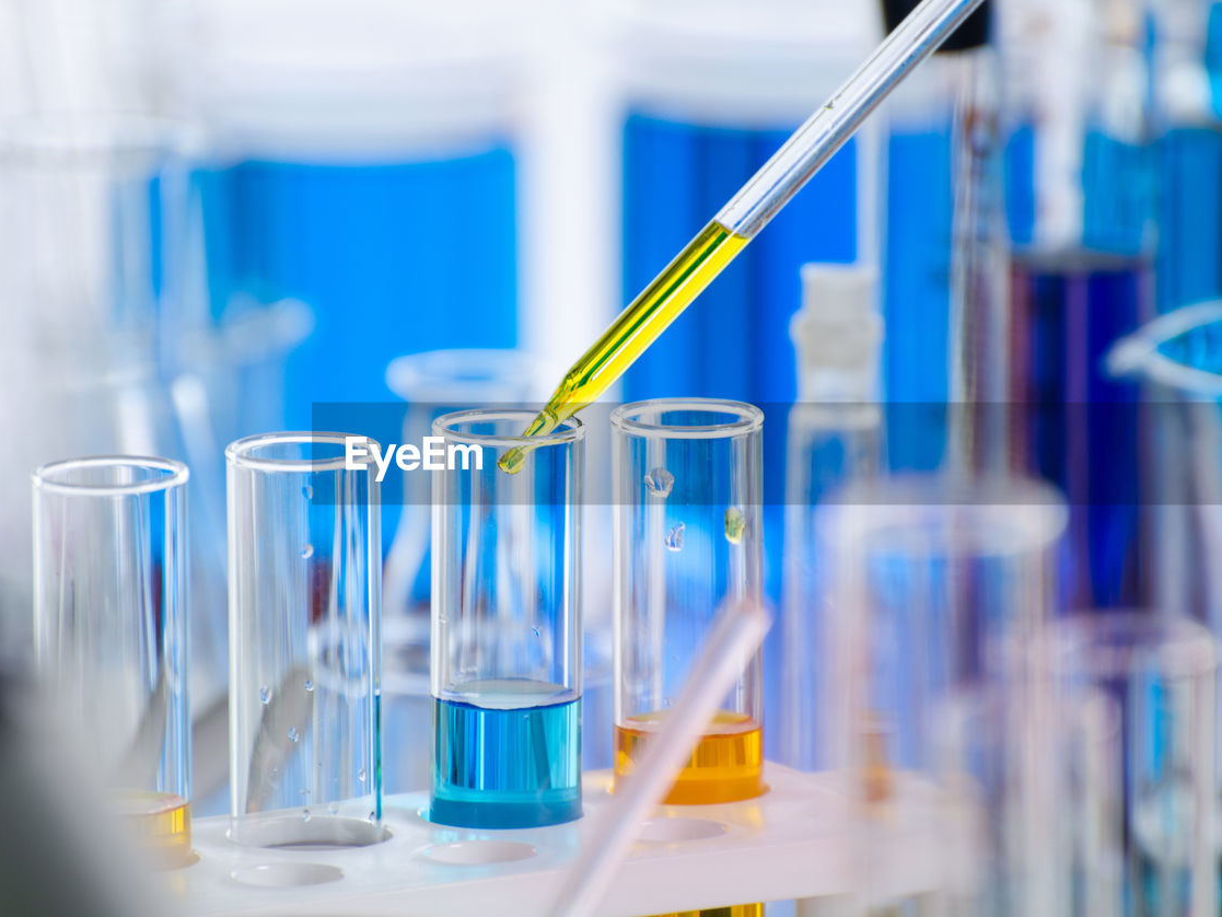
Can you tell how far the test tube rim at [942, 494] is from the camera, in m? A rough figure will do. 0.27 meters
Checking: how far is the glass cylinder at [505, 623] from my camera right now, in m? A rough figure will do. 0.28 meters
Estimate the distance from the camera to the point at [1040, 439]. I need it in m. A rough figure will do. 0.34 meters
